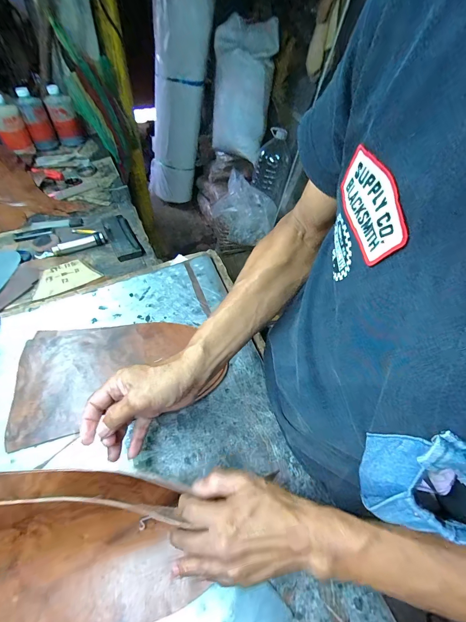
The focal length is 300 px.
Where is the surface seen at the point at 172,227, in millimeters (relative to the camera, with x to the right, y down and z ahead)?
(-383, -530, 1903)

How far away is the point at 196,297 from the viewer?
1.769ft

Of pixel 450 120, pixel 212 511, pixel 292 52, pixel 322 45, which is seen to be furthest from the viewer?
pixel 292 52

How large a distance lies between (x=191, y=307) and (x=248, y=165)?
57.31 inches

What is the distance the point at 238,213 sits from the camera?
171.6 cm

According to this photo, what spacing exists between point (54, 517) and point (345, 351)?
355 millimetres

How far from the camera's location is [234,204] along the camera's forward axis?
1752 mm

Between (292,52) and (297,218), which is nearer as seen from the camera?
(297,218)

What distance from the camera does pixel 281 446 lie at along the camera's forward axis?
1.314ft

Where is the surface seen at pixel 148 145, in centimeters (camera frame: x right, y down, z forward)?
(-55.5, -109.0, 196.9)

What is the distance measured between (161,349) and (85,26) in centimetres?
93.9

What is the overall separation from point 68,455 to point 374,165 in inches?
18.36

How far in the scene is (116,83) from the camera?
1080mm

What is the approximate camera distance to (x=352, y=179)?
8.75 inches

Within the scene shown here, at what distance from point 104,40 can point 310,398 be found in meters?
1.161

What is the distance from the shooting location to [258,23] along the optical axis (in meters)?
1.570

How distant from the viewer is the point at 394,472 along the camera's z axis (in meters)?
0.198

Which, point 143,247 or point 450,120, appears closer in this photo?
point 450,120

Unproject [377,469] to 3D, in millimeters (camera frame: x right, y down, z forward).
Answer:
(101, 111, 210)

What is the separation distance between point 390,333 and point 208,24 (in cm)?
220.3

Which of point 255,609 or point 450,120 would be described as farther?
point 255,609

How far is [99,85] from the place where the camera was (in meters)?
0.881

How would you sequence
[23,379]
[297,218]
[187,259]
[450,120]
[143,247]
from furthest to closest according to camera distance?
[143,247] > [187,259] > [23,379] > [297,218] > [450,120]
